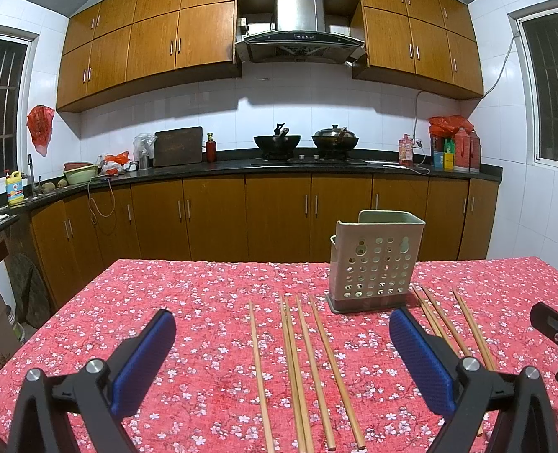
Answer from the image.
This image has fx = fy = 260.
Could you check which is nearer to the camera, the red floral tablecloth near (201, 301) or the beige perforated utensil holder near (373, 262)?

The beige perforated utensil holder

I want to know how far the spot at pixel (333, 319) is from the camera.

1.2ft

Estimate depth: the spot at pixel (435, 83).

5.0ft

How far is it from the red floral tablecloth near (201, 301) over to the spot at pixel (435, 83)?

7.1ft

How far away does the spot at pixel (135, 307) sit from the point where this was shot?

1.2ft

